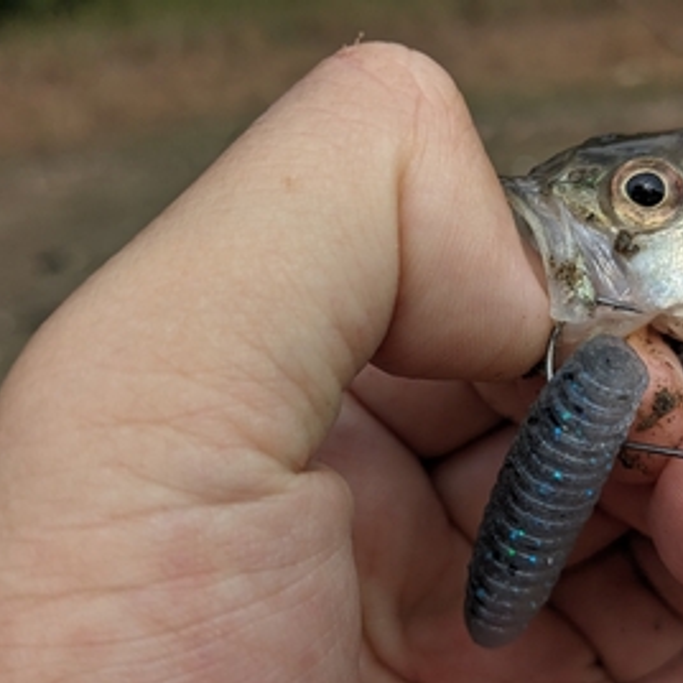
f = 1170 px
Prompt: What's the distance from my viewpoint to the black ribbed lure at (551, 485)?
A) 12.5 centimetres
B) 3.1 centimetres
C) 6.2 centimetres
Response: A) 12.5 centimetres

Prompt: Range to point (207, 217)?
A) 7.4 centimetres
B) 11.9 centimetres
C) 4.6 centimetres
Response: B) 11.9 centimetres

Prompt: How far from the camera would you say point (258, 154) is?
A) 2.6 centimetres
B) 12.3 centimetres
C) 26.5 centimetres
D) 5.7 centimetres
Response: B) 12.3 centimetres

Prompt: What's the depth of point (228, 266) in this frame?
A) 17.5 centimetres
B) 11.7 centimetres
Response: B) 11.7 centimetres

